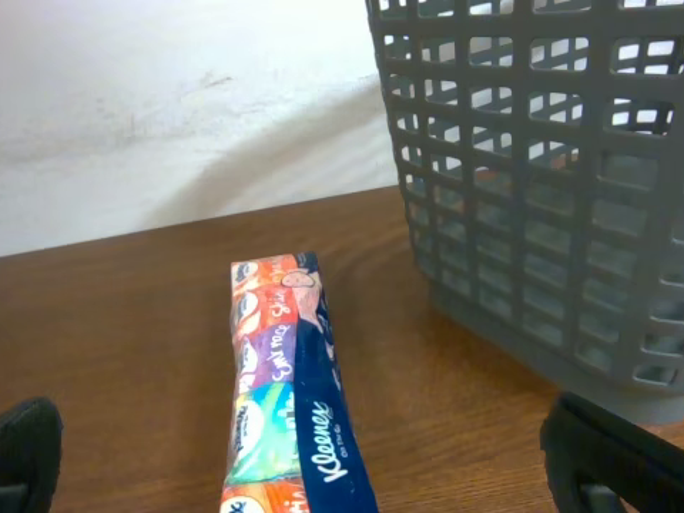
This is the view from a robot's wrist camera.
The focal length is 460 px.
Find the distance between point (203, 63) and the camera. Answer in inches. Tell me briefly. Estimated at 20.7 inches.
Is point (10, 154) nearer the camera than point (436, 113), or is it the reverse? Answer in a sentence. Point (436, 113) is nearer the lens.
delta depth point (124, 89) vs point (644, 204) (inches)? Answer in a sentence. I'd say 12.9 inches.
